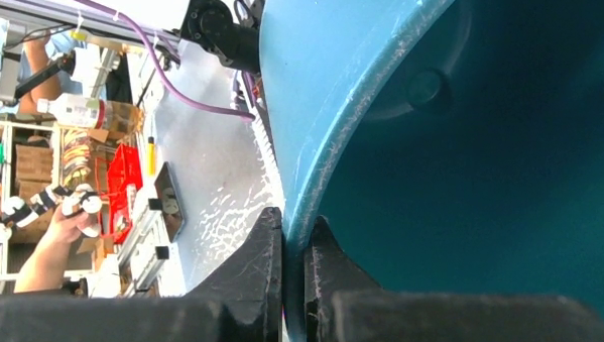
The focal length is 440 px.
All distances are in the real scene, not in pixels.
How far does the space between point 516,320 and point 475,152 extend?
0.762ft

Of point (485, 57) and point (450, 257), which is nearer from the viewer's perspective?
point (450, 257)

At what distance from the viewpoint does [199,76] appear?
85.1 cm

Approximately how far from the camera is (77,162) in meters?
3.481

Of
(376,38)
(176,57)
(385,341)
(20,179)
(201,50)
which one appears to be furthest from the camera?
(20,179)

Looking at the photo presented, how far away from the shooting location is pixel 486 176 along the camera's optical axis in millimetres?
242

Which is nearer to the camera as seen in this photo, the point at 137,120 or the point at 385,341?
the point at 385,341

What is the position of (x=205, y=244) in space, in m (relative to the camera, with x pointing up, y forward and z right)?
(-0.129, 0.767, -0.169)

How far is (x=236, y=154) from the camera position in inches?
27.80

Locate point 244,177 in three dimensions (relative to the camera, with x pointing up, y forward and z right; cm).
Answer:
(-0.9, 68.0, -8.9)

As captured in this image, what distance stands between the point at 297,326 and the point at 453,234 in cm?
13.9

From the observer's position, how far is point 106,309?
1.33 inches

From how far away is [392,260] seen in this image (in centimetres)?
20.5

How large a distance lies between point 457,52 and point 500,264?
0.412 feet

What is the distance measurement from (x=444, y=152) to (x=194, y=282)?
641 millimetres

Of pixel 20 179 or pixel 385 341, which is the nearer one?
pixel 385 341

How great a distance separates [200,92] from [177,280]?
0.366m

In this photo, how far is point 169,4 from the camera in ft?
1.725

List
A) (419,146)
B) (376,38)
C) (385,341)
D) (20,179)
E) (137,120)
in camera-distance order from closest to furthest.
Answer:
1. (385,341)
2. (376,38)
3. (419,146)
4. (137,120)
5. (20,179)

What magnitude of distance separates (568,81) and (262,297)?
22.6cm

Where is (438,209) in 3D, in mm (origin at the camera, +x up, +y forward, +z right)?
(-21, 233, 73)

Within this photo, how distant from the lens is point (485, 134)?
251 millimetres

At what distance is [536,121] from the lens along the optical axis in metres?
0.240
